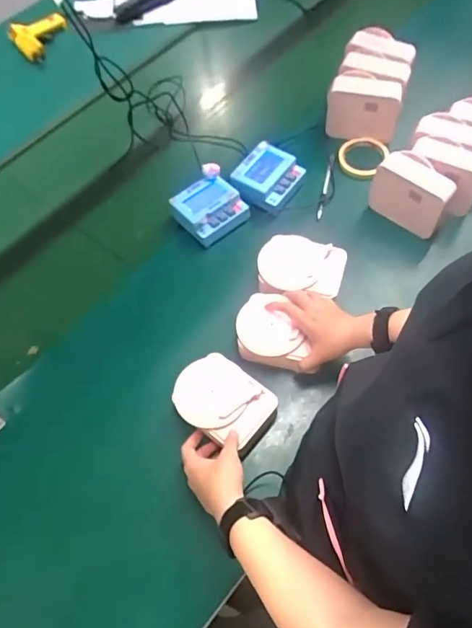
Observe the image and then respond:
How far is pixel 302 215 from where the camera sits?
32.81 inches

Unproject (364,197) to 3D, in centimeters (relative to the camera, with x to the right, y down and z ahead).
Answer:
(23.2, -20.4, 83.3)

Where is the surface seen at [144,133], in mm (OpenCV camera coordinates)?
(-193, -387, 1057)

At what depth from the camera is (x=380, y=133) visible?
2.926ft

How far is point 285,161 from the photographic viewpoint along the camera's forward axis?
0.849 metres

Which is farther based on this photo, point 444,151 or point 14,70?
point 14,70

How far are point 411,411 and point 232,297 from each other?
0.597m

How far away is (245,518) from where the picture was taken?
0.473m

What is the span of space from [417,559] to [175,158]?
2.970ft

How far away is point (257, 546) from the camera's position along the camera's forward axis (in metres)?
0.447

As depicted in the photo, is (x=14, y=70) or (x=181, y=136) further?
(x=14, y=70)

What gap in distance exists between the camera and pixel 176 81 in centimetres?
108.9

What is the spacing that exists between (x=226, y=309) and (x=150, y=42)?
72.2cm

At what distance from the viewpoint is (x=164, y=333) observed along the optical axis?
2.607 ft

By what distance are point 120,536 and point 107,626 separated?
0.104m

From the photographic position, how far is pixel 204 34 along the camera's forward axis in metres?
1.148

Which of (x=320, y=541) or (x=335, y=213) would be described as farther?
(x=335, y=213)

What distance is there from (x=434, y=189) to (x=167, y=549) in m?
0.659

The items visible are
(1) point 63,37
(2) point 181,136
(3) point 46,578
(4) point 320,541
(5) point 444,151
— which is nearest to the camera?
(4) point 320,541

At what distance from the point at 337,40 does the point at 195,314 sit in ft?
2.696

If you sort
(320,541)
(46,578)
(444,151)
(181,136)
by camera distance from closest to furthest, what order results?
(320,541) → (46,578) → (444,151) → (181,136)

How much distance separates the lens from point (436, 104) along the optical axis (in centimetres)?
110.7

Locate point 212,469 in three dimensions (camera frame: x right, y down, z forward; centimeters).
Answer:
(-2.8, 19.3, 56.1)
